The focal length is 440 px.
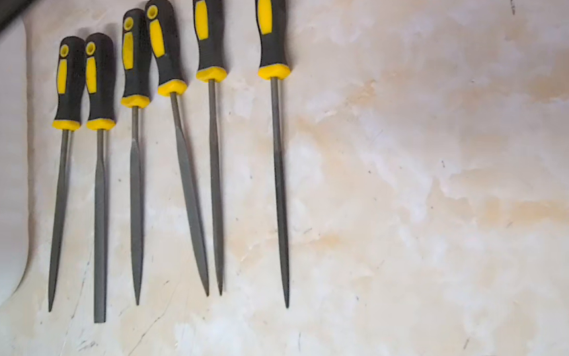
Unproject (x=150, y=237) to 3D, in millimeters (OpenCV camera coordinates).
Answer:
(-82, 33, 285)

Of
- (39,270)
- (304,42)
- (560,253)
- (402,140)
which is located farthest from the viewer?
(39,270)

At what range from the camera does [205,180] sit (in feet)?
0.887

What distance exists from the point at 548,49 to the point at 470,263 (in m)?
0.097

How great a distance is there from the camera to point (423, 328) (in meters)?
0.207

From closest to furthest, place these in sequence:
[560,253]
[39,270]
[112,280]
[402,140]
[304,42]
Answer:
[560,253], [402,140], [304,42], [112,280], [39,270]

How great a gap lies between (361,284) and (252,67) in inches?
5.12

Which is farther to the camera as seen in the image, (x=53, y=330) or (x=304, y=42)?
(x=53, y=330)

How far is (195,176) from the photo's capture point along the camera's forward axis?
0.897 ft

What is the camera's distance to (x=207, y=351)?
0.259 m

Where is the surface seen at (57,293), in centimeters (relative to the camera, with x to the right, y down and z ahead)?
(-15.2, 7.1, 31.7)

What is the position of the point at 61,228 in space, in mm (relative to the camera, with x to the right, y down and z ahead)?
(-153, 31, 320)

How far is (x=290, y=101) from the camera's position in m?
0.248

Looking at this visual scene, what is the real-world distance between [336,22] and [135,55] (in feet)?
0.441

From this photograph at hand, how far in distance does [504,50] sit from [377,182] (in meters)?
0.083

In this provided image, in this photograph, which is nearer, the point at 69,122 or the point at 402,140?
the point at 402,140

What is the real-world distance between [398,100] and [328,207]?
0.063m

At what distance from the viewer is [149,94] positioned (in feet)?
0.970

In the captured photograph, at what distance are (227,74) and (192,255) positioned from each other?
0.103m

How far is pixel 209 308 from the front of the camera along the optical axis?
10.28 inches

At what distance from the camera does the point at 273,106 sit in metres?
0.250

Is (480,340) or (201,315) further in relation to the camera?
(201,315)

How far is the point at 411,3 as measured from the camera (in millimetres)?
221
